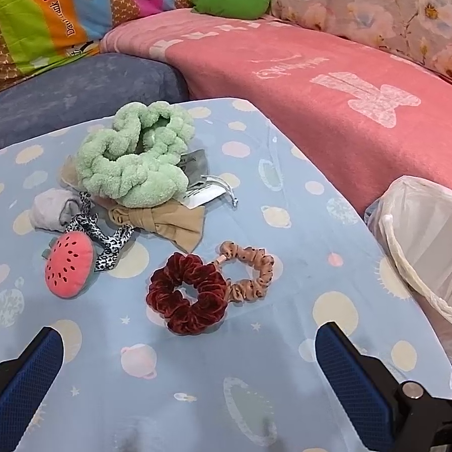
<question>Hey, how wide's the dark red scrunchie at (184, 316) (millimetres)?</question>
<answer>around 70 mm</answer>
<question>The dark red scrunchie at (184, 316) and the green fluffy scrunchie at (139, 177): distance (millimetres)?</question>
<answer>around 149 mm</answer>
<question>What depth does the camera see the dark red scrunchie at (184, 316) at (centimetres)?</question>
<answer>around 28 cm</answer>
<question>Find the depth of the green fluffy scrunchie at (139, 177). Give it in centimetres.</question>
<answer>around 32 cm</answer>
